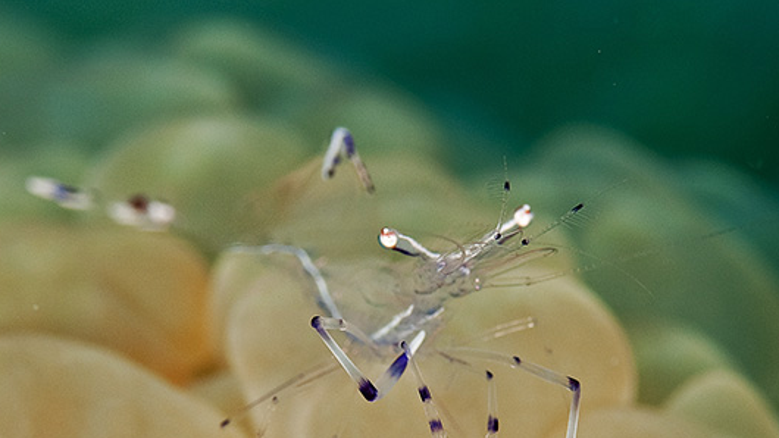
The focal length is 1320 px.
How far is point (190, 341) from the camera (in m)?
0.062
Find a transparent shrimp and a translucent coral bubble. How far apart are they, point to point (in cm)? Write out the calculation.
Transparent shrimp: pixel (401, 327), depth ≈ 5.4 cm
Translucent coral bubble: pixel (459, 384), depth ≈ 5.5 cm
Gap in the image plane ≈ 0.3 cm
Depth gap = 5.5 − 5.4 = 0.1 cm
Straight-line distance = √(gap in the image plane² + depth gap²) = √(0.3² + 0.1²) = 0.3 cm
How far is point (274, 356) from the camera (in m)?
0.056
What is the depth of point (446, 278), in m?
0.052
